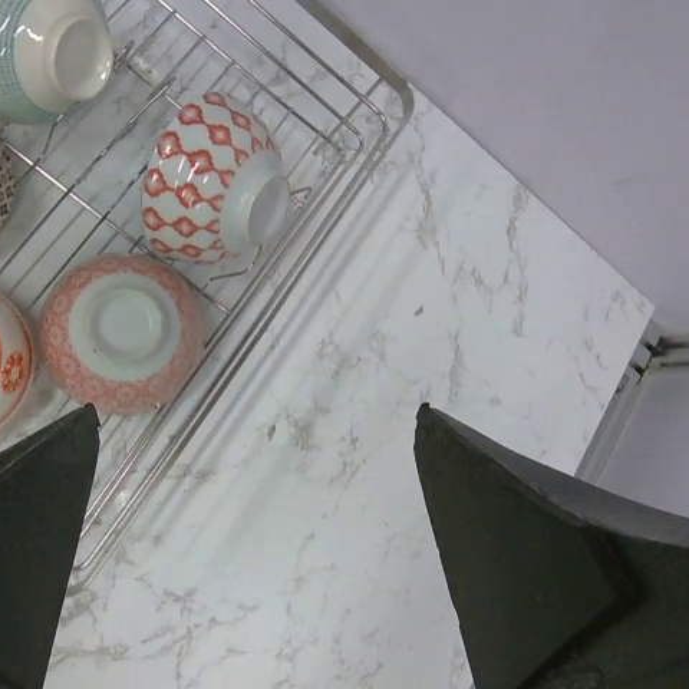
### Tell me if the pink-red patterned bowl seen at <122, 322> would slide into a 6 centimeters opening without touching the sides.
no

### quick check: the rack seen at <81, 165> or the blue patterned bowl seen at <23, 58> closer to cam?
It looks like the blue patterned bowl is nearer.

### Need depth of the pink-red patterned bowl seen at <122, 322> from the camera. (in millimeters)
Around 352 millimeters.

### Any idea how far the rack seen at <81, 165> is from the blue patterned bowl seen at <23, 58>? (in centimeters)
They're about 10.8 centimeters apart.

